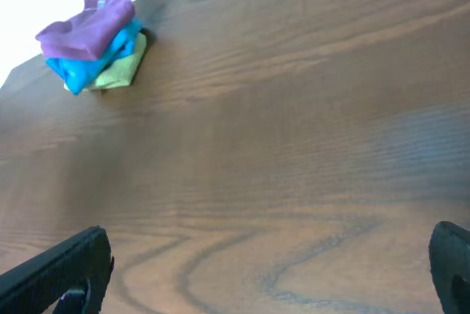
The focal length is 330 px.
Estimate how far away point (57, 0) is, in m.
0.78
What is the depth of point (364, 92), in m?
0.32
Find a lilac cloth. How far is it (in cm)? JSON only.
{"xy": [75, 39], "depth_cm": 54.1}
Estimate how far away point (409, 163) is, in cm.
26.5
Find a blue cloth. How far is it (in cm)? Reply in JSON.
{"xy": [77, 70], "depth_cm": 53.9}
